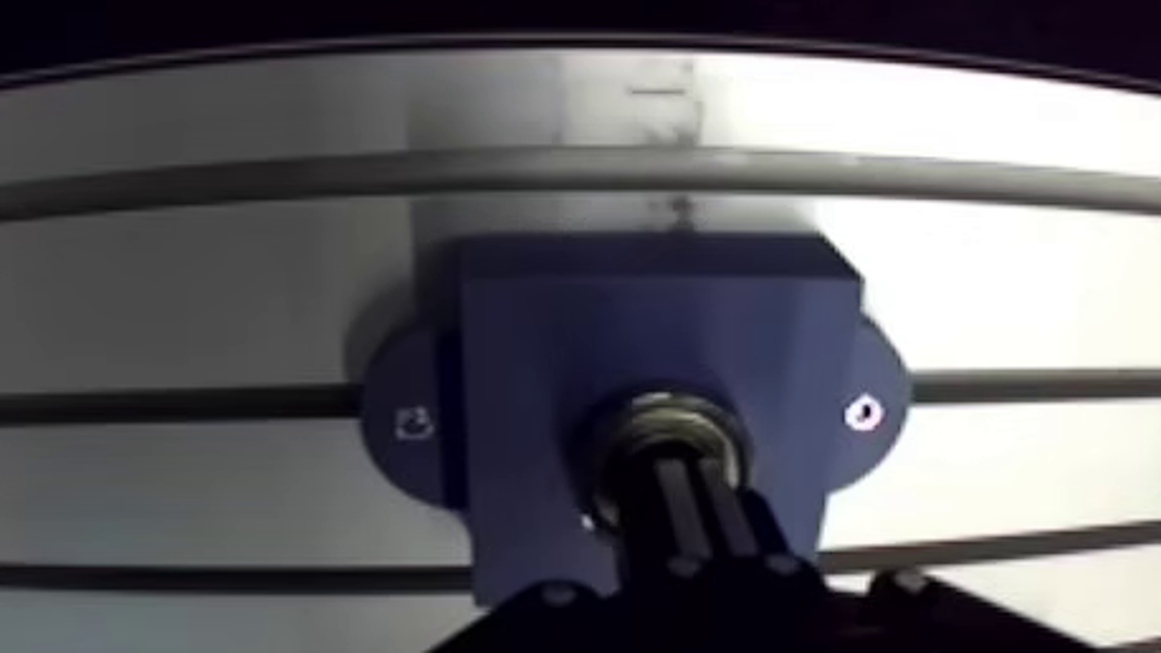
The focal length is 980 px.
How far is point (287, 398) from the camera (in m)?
0.21
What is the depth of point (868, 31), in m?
0.17
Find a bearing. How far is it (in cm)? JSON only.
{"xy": [663, 426], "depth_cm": 17.7}
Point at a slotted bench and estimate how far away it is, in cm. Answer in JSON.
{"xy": [84, 299], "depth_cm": 19.4}
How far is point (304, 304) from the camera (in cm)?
19.8
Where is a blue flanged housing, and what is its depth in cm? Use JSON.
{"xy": [537, 350], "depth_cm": 17.7}
